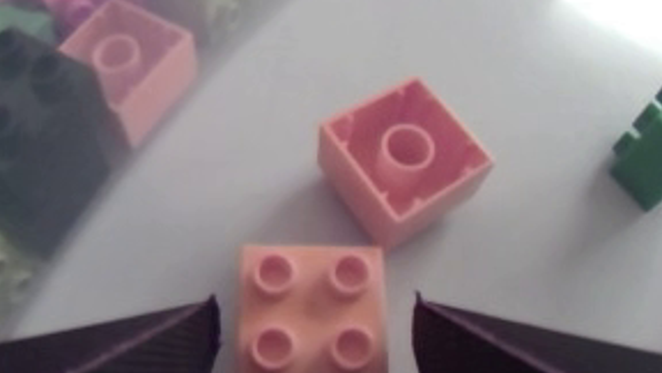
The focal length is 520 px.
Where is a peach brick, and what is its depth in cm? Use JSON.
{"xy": [316, 311], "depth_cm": 10.1}
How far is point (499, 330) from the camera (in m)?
0.073
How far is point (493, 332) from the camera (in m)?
0.072
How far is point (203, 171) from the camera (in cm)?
14.4
